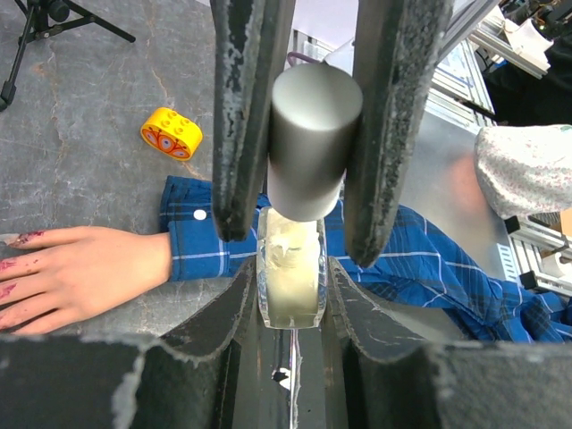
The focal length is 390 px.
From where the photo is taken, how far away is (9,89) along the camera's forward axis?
1.323ft

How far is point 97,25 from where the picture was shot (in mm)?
516

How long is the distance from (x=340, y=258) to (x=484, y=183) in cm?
42.4

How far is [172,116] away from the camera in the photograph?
0.446 metres

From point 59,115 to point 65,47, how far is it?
0.106 m

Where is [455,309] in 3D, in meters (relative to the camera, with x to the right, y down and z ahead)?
(0.235, 0.132, 0.525)

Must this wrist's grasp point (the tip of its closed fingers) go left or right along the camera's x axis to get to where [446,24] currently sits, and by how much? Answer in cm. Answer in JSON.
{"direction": "right", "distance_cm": 1.7}

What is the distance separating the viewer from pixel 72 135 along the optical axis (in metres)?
0.427

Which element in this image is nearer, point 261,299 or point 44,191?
point 261,299

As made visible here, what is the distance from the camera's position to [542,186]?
646 millimetres

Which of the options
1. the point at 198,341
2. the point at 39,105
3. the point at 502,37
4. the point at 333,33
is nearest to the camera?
the point at 198,341

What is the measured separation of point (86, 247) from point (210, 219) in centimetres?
11.5

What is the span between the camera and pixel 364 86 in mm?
60

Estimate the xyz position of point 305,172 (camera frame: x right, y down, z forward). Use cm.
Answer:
(0.3, -0.7, 6.8)

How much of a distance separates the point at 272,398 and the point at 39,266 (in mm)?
245

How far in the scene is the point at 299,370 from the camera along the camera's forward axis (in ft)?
1.348

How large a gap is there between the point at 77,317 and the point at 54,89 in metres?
0.269

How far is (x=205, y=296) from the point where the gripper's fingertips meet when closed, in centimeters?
28.1

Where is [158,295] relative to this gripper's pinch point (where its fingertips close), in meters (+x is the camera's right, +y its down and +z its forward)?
(-0.130, 0.061, 0.238)

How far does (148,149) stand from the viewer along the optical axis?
461 millimetres

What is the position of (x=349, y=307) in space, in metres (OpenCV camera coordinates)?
(0.015, 0.023, 0.094)

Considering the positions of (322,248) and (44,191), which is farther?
(44,191)

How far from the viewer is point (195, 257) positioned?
1.206 ft

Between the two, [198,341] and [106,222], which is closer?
[198,341]

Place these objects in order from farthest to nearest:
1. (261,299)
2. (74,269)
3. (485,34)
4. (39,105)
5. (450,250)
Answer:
(485,34)
(450,250)
(39,105)
(74,269)
(261,299)

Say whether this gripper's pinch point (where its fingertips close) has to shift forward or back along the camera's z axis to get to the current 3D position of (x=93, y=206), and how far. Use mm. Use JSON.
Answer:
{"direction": "forward", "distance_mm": 252}

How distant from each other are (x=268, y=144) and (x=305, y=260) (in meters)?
0.058
